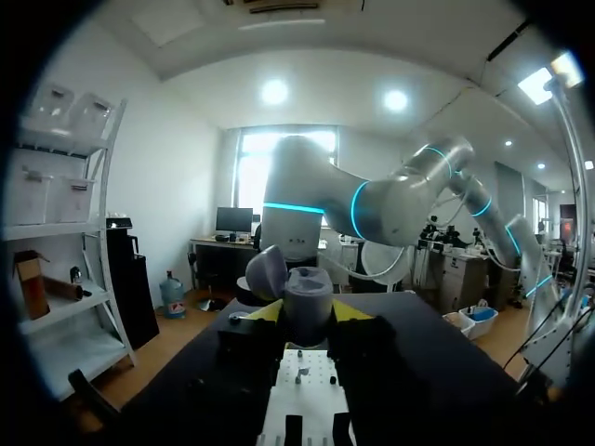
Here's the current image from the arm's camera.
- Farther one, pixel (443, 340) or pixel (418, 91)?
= pixel (418, 91)
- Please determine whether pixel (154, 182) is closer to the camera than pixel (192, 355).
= nope
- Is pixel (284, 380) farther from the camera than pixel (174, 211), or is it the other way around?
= pixel (174, 211)
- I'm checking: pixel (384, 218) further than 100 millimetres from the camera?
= yep
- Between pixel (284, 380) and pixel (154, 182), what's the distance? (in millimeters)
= 2160
